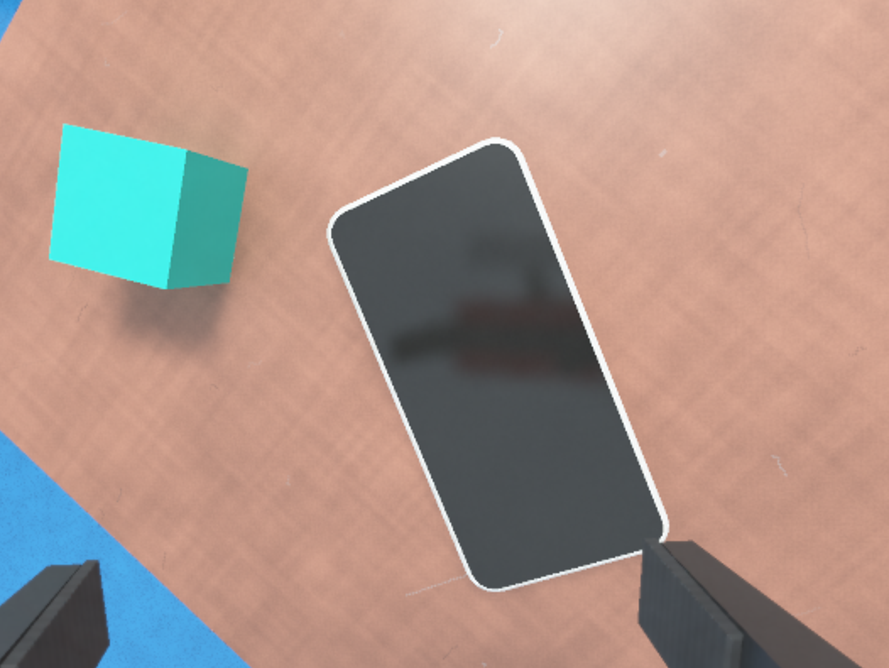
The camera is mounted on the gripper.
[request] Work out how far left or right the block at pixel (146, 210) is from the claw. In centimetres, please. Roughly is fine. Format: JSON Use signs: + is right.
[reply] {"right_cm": -7}
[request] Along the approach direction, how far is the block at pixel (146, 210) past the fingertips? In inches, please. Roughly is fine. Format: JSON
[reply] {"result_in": 4}
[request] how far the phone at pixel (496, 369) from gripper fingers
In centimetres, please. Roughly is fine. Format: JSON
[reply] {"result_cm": 12}
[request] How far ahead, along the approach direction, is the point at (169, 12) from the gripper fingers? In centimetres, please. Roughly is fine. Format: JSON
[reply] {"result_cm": 15}
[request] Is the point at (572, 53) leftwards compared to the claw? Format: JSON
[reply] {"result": false}
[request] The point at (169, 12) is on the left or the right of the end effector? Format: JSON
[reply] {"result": "left"}
